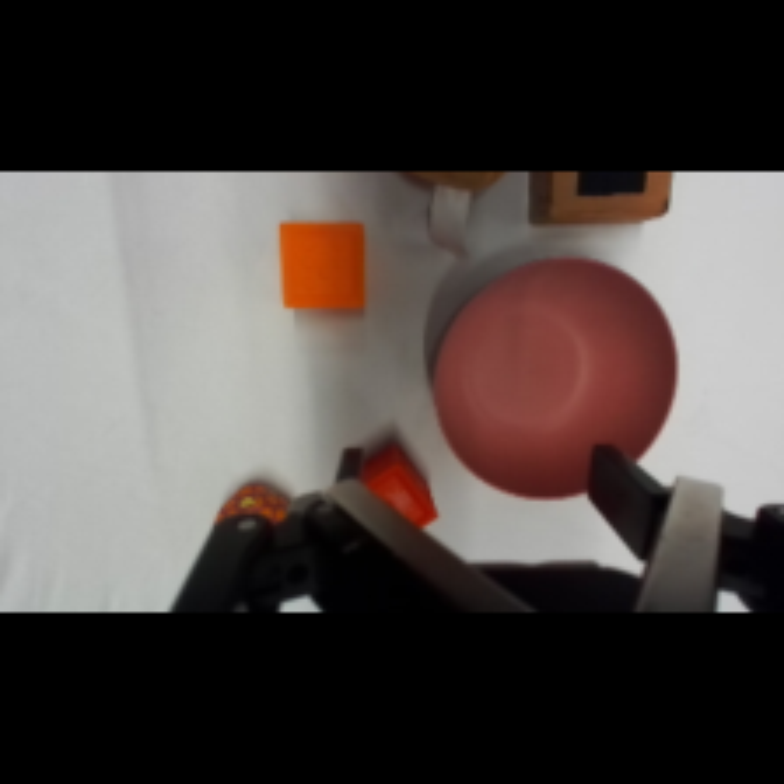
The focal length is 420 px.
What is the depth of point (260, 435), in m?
0.358
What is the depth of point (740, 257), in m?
0.347
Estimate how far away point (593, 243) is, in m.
0.339
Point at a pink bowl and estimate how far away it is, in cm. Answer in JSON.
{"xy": [554, 376], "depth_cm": 35.6}
